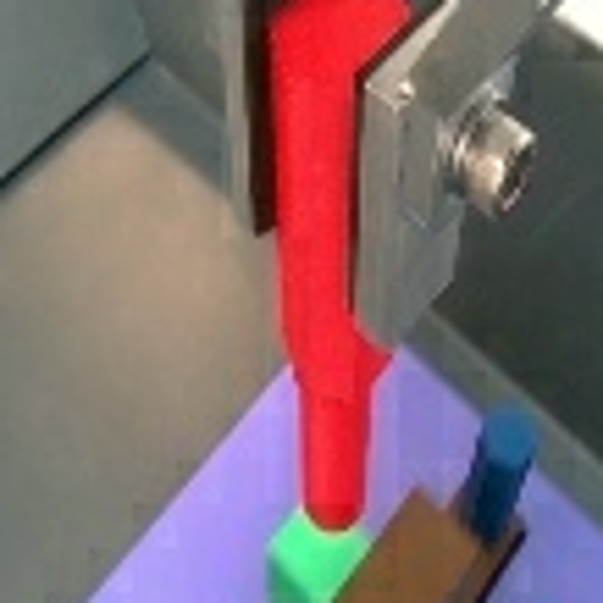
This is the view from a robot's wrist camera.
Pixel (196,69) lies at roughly 0.590 metres from the camera.
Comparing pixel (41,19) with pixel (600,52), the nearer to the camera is pixel (600,52).
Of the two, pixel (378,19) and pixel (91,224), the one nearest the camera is pixel (378,19).
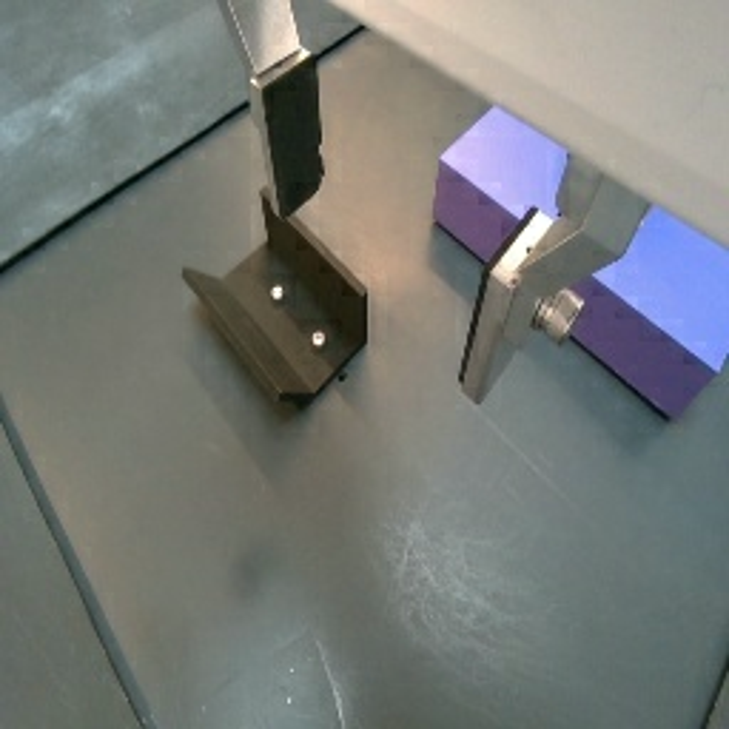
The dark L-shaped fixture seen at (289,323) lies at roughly 0.359 metres from the camera.
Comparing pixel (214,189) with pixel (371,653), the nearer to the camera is pixel (371,653).
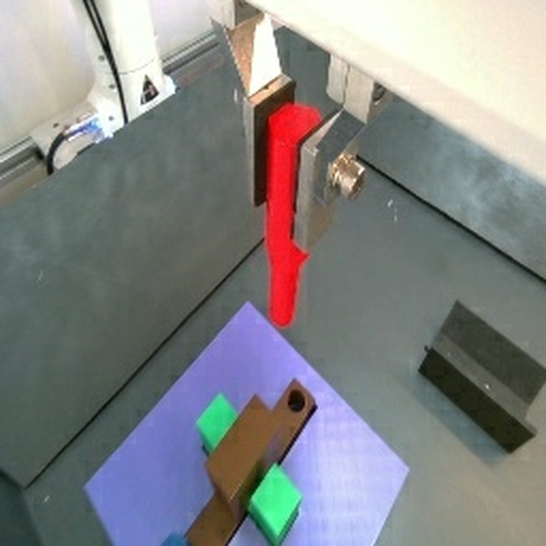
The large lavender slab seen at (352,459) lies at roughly 0.337 metres from the camera.
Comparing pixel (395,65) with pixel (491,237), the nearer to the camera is pixel (395,65).
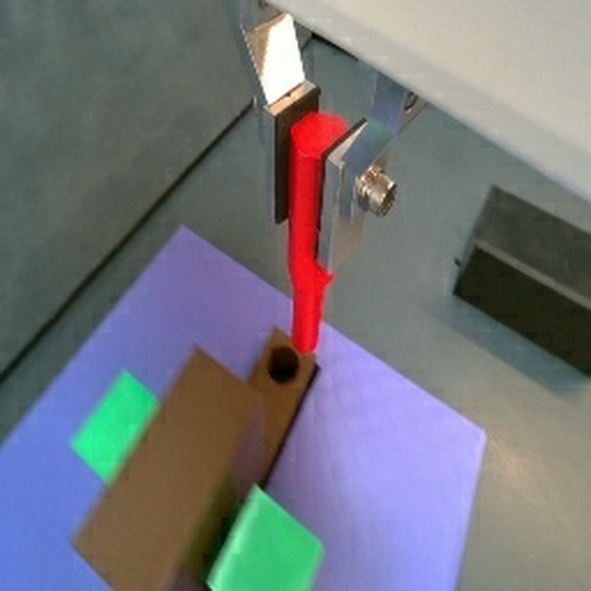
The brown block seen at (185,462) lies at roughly 0.118 metres from the camera.
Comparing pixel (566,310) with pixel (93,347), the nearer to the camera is pixel (93,347).
